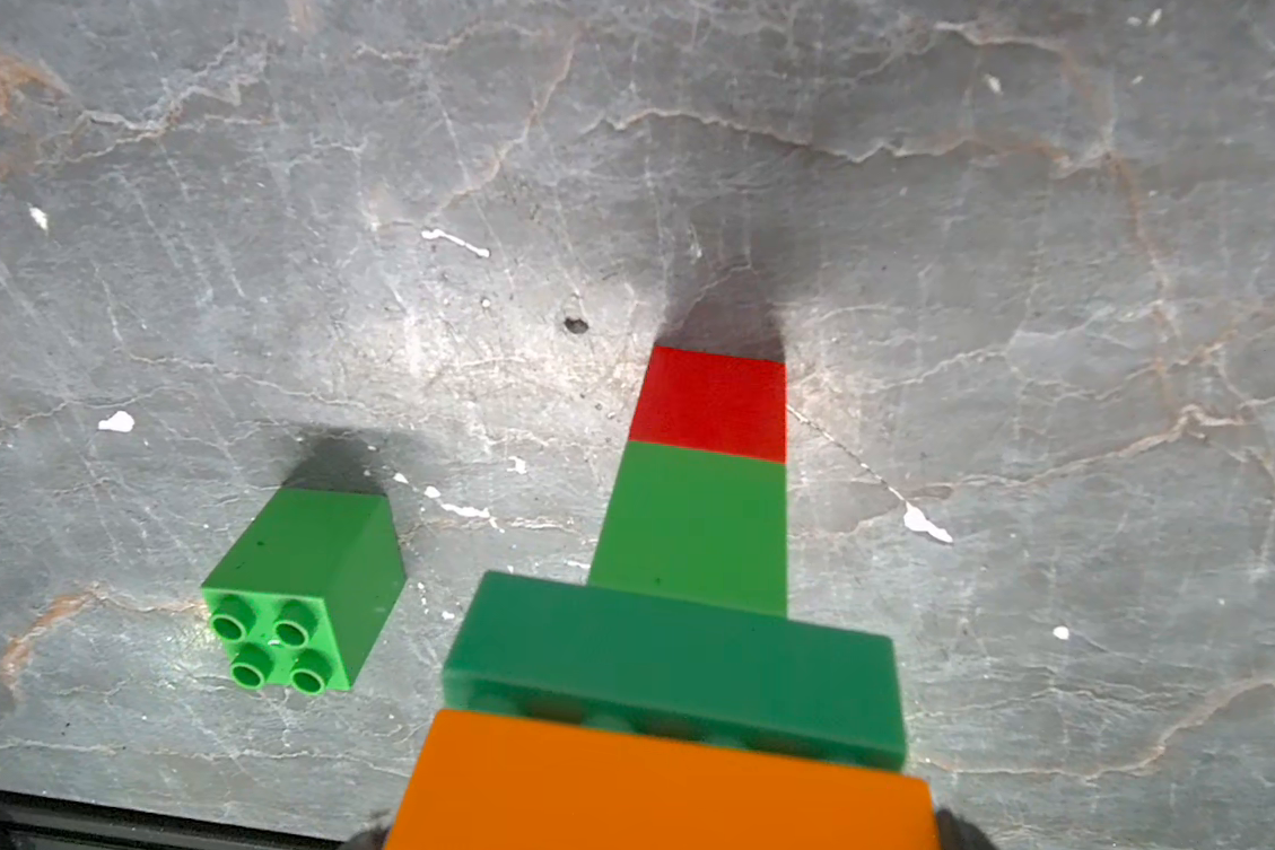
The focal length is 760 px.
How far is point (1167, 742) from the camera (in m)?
0.234
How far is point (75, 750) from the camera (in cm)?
29.8
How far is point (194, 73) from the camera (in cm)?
15.9
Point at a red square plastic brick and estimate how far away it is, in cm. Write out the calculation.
Location: (712, 399)
Edge pixels: (641, 391), (786, 413)
Apparent span = sqrt((786 - 641)^2 + (413 - 391)^2) = 147 px
Actual span: about 3.2 cm
Distance = focal length * actual span / apparent span = 760 * 3.2 / 147 = 16.5 cm
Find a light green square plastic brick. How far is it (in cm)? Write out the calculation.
Location: (695, 523)
Edge pixels: (606, 512), (786, 540)
Apparent span = sqrt((786 - 606)^2 + (540 - 512)^2) = 182 px
Actual span: about 3.2 cm
Distance = focal length * actual span / apparent span = 760 * 3.2 / 182 = 13.4 cm
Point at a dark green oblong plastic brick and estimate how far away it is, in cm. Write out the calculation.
Location: (670, 667)
Edge pixels: (456, 637), (900, 701)
Apparent span = sqrt((900 - 456)^2 + (701 - 637)^2) = 449 px
Actual span: about 6.3 cm
Distance = focal length * actual span / apparent span = 760 * 6.3 / 449 = 10.7 cm
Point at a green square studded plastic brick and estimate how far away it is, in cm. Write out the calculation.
Location: (308, 581)
Edge pixels: (204, 583), (397, 598)
Apparent span = sqrt((397 - 204)^2 + (598 - 583)^2) = 194 px
Actual span: about 4.8 cm
Distance = focal length * actual span / apparent span = 760 * 4.8 / 194 = 18.8 cm
